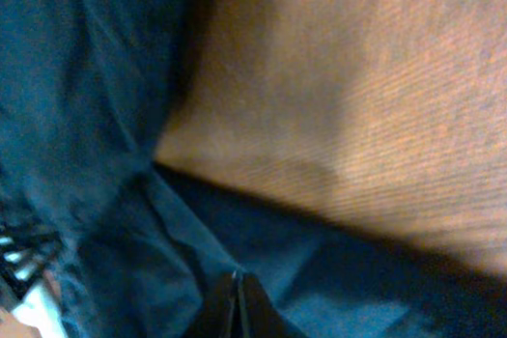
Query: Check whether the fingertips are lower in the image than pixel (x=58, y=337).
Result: No
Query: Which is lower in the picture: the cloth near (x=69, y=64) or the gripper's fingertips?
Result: The gripper's fingertips
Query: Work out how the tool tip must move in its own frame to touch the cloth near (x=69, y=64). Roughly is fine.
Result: Left by 118 millimetres / up by 50 millimetres / forward by 156 millimetres
